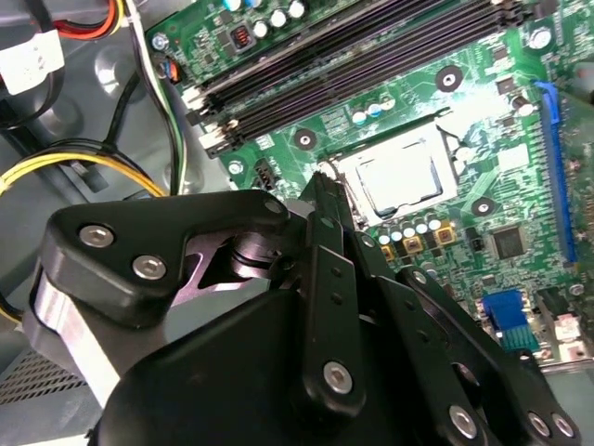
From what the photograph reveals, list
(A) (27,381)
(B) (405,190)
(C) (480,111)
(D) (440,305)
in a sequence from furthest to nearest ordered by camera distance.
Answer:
(B) (405,190) → (C) (480,111) → (A) (27,381) → (D) (440,305)

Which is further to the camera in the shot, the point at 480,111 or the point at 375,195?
the point at 375,195

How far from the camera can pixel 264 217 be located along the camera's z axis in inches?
4.23

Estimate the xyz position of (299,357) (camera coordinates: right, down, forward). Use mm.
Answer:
(1, 25, 67)

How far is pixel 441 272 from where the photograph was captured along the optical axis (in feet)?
0.767

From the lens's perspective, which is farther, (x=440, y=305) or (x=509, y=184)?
(x=509, y=184)

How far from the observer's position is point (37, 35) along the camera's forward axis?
0.117 m

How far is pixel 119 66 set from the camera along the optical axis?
199 millimetres

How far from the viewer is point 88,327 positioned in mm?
68

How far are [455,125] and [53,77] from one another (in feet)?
0.575

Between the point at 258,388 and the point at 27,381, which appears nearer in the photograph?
the point at 258,388

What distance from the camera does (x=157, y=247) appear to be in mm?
78

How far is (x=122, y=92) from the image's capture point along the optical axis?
0.677 ft

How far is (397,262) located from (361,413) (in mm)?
174

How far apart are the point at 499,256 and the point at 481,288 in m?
0.029

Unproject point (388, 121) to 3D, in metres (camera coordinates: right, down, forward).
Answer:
(0.047, -0.051, 0.186)

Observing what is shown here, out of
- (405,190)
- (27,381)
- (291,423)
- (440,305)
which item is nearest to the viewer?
(291,423)

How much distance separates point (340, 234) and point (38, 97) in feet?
0.679

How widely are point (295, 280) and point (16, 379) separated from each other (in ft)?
0.464

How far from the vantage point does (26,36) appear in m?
0.114

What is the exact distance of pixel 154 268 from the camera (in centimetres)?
7.3

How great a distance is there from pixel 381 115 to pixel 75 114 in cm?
17.9

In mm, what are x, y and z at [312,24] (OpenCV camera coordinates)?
(7, -89, 165)
